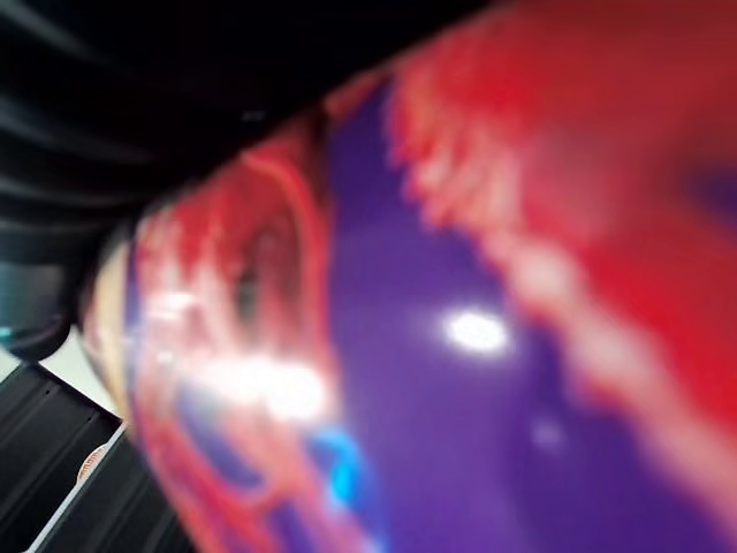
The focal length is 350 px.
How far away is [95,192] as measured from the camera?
0.210ft

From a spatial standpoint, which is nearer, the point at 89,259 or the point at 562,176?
the point at 562,176

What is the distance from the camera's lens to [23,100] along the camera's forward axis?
4.9 cm

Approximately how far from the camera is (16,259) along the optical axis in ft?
0.243

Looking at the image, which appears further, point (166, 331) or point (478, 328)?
point (166, 331)

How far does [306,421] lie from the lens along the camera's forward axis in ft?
0.161

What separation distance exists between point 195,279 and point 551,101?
0.059m

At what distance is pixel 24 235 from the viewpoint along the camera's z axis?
0.229 ft

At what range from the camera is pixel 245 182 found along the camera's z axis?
0.190 ft

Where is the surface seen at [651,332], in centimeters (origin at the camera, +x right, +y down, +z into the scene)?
(2.9, 0.4, 3.4)

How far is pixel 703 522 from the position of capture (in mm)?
31

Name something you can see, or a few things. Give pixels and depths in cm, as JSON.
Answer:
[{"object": "can", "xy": [484, 345], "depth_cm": 4.0}]

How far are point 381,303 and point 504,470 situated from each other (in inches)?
0.93

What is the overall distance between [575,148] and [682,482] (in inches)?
1.38

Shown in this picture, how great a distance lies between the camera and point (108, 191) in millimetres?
65

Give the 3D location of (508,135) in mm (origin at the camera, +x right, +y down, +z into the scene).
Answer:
(18, -19, 42)
